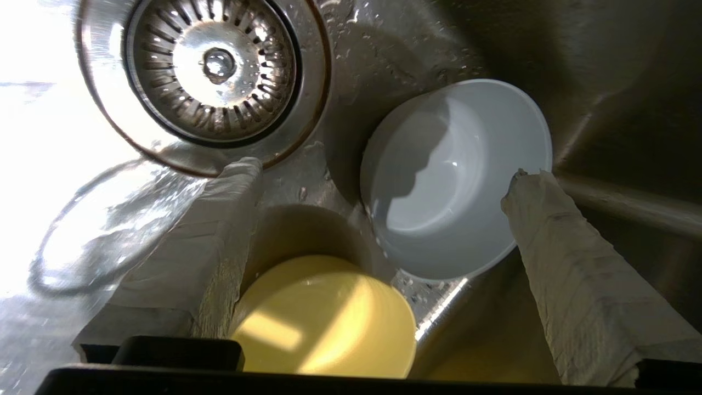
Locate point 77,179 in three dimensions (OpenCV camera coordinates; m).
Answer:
(-0.139, -0.010, 0.176)

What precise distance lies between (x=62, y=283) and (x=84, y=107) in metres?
0.094

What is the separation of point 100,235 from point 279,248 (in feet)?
0.317

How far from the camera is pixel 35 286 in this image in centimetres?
18.1

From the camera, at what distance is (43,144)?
167mm

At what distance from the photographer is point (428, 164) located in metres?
0.244

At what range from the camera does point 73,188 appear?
0.176 m

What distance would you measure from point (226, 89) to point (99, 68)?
0.059m

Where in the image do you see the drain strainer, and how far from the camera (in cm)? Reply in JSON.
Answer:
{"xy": [211, 68], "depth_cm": 18.7}

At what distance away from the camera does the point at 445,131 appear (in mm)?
241

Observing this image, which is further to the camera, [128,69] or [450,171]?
[450,171]

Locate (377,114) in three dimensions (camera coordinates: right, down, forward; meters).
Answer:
(0.016, -0.053, 0.225)

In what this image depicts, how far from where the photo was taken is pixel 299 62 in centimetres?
20.1

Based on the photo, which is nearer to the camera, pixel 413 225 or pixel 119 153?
pixel 119 153

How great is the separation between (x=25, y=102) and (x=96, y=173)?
0.041m

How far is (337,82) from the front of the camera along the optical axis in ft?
0.687

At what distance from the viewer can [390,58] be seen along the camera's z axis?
0.215m
